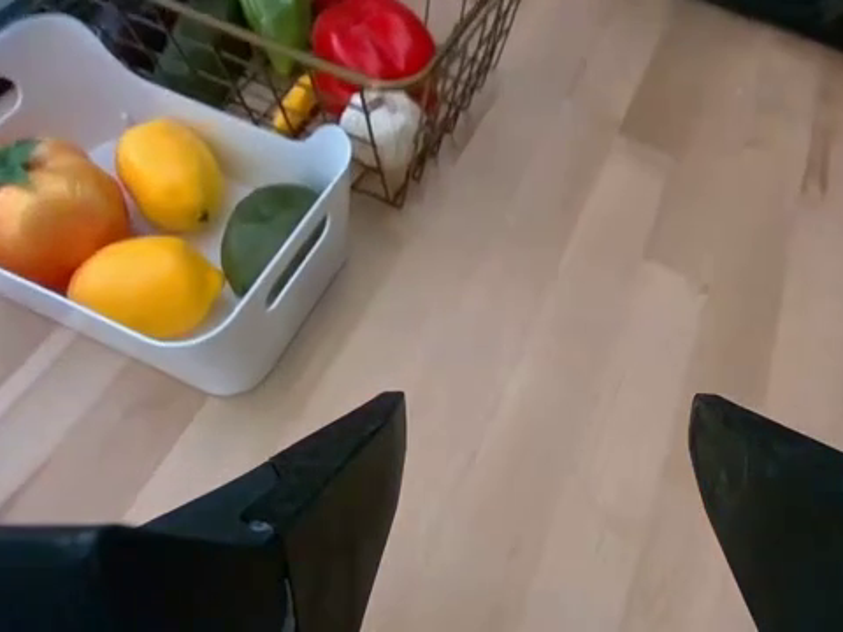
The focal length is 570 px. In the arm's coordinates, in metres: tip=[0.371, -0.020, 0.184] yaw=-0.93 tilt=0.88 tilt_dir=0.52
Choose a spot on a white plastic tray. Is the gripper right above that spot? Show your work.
White plastic tray: pixel (259, 353)
Spot straight below the gripper: (442, 558)
Gap right in the image ~ -0.095 m
Gap up in the image ~ 0.086 m
Image right, in the arm's axes = (cos(yaw), sin(yaw)) = (cos(-0.93), sin(-0.93)) = (0.598, -0.802)
Image up, in the arm's axes = (-sin(yaw), cos(yaw)) = (0.802, 0.598)
Move = gap right * image right + gap up * image up = -0.095 * (0.598, -0.802) + 0.086 * (0.802, 0.598) = (0.012, 0.128) m
Goal = tip + move = (0.371, -0.020) + (0.012, 0.128) = (0.383, 0.108) m
Distance to move = sqrt(0.012**2 + 0.128**2) = 0.129 m
Lined up (within 0.02 m)? 0.129 >= 0.02, so no
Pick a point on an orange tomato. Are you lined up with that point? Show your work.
Orange tomato: pixel (23, 209)
Spot straight below the gripper: (442, 558)
Gap right in the image ~ -0.205 m
Gap up in the image ~ 0.137 m
Image right, in the arm's axes = (cos(yaw), sin(yaw)) = (cos(-0.93), sin(-0.93)) = (0.598, -0.802)
Image up, in the arm's axes = (-sin(yaw), cos(yaw)) = (0.802, 0.598)
Move = gap right * image right + gap up * image up = -0.205 * (0.598, -0.802) + 0.137 * (0.802, 0.598) = (-0.013, 0.246) m
Goal = tip + move = (0.371, -0.020) + (-0.013, 0.246) = (0.358, 0.226) m
Distance to move = sqrt((-0.013)**2 + 0.246**2) = 0.246 m
Lined up (within 0.02 m)? 0.246 >= 0.02, so no
